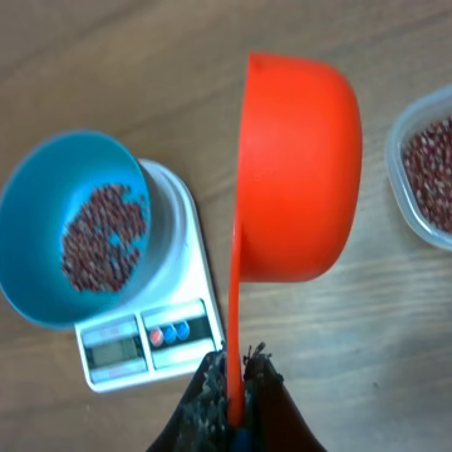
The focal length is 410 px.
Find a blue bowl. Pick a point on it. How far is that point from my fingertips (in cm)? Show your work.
Where the fingertips would meet: pixel (245, 373), depth ≈ 9.5 cm
Blue bowl: pixel (80, 161), depth ≈ 38.8 cm
Forward = object depth - fingertip depth = 38.8 - 9.5 = 29.3 cm
Right of the fingertips ≈ -15.8 cm
Down from the fingertips ≈ -9.5 cm
Total distance = √(forward² + right² + down²) = √(29.3² + (-15.8)² + (-9.5)²) = 34.6 cm
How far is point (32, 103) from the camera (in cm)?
53.0
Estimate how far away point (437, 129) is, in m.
0.311
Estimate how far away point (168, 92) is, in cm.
45.9
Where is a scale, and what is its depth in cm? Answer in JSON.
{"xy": [145, 343], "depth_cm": 39.1}
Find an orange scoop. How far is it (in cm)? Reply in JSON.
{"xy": [298, 177], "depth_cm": 8.7}
